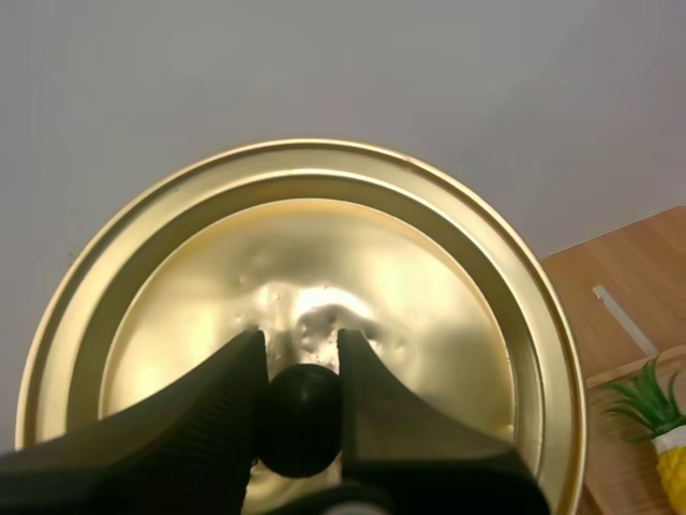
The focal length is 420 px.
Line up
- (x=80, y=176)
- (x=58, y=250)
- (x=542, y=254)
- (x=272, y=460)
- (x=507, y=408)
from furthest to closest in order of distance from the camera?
(x=542, y=254) > (x=58, y=250) > (x=80, y=176) > (x=507, y=408) > (x=272, y=460)

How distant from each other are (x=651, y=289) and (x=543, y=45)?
314 millimetres

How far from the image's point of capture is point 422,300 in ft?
0.478

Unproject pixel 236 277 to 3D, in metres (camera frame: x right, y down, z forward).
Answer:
(-0.040, 0.007, 0.146)

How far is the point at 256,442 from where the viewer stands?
114mm

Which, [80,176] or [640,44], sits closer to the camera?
[80,176]

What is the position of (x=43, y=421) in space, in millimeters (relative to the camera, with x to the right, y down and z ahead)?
(-94, 50, 126)

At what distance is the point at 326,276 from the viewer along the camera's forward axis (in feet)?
0.481

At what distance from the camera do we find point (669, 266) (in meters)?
0.460

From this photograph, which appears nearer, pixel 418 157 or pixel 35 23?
pixel 35 23

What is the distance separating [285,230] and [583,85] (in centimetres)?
29.5

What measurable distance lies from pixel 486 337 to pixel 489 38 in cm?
21.5

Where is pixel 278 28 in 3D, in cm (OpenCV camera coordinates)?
(-4.0, -12.5, 22.7)

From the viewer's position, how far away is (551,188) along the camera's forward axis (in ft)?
1.338

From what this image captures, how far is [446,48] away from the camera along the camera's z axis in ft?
0.871

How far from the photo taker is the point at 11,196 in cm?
25.4

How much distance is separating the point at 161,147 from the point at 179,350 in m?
0.166

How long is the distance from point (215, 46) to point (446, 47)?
0.465 ft

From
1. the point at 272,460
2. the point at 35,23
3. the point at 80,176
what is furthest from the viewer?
the point at 80,176

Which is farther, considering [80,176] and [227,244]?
[80,176]

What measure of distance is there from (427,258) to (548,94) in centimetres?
24.6

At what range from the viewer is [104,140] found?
24.5 centimetres

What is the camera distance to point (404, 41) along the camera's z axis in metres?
0.254
